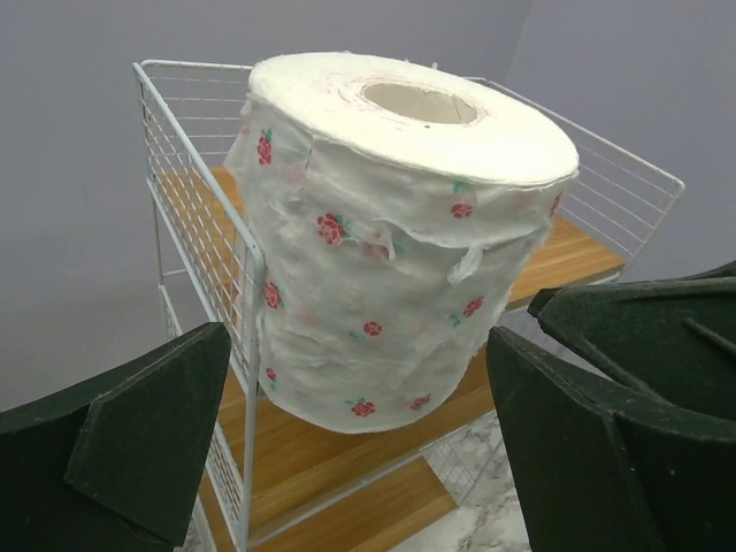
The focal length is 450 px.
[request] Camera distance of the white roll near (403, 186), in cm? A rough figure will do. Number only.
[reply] 12
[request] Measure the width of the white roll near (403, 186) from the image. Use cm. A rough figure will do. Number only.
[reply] 10
